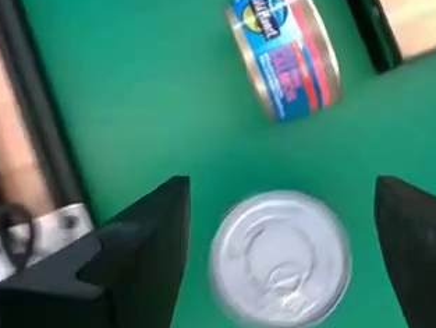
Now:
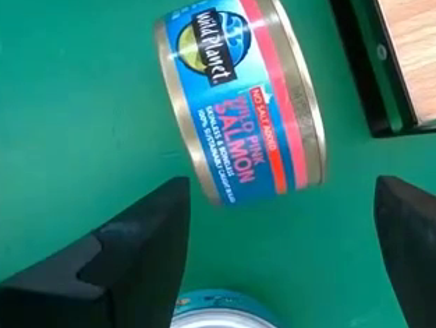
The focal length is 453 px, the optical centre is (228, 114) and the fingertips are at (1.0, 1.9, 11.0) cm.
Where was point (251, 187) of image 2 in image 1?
[295, 105]
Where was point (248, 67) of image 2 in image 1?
[288, 28]
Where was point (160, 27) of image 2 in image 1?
[228, 7]
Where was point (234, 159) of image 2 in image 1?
[283, 86]
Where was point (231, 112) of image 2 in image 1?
[280, 56]
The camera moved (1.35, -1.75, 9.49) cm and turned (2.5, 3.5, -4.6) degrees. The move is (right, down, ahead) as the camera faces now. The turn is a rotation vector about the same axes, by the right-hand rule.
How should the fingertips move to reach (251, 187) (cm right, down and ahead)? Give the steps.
Match in image 1: (295, 105)
Lens distortion: small
Without the rotation = (295, 105) rotated by (-2.5, -3.5, 4.6) degrees = (267, 129)
Disparity in y = 129 − 187 = -58 px
Pixels from centre = 129 − 114 = 15 px
Depth = (focal length × move down − pixels from centre × move ahead) ÷ disparity = (453 × (-1.75) − 15 × 9.49) ÷ (-58) = (-792.75 − 142.35) ÷ (-58) = -935.1 ÷ (-58) = 16.1 cm
Right of the camera = (x − centre x) × depth ÷ focal length = (251 − 228) × 16.1 ÷ 453 = 0.8 cm
Down from the camera = (y − centre y) × depth ÷ focal length = (187 − 114) × 16.1 ÷ 453 = 2.6 cm
From the fingertips = (right, down, depth) − fingertips = (0.8, 2.6, 16.1) − (1.0, 1.9, 11.0) = (-0.2, 0.7, 5.1) cm
Would the fingertips close on that exact spot? no
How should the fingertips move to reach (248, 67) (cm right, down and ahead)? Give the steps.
Match in image 1: (288, 28)
Lens distortion: small
Without the rotation = (288, 28) rotated by (-2.5, -3.5, 4.6) degrees = (266, 53)
Disparity in x = 266 − 248 = 18 px
Pixels from centre = 266 − 228 = 38 px
Depth = (focal length × move right − pixels from centre × move ahead) ÷ disparity = (453 × 1.35 − 38 × 9.49) ÷ 18 = (611.55 − 360.62) ÷ 18 = 250.93 ÷ 18 = 13.9 cm
Right of the camera = (x − centre x) × depth ÷ focal length = (248 − 228) × 13.9 ÷ 453 = 0.6 cm
Down from the camera = (y − centre y) × depth ÷ focal length = (67 − 114) × 13.9 ÷ 453 = -1.4 cm
From the fingertips = (right, down, depth) − fingertips = (0.6, -1.4, 13.9) − (1.0, 1.9, 11.0) = (-0.4, -3.3, 2.9) cm
Would the fingertips close on that exact spot? no
